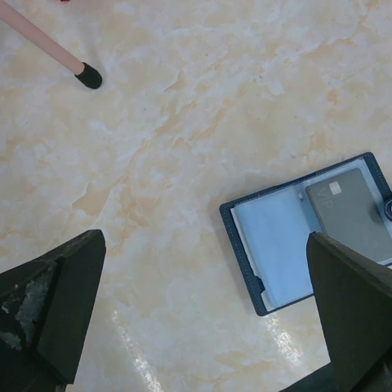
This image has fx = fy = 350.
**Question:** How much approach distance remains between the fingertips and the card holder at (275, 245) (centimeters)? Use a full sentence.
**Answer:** In the gripper's forward direction, the gap from the tips to the card holder at (275, 245) measures 8.5cm.

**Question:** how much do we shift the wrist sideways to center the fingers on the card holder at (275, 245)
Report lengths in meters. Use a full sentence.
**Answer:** The sideways correction needed to align the end effector with the card holder at (275, 245) is 0.064m to the right.

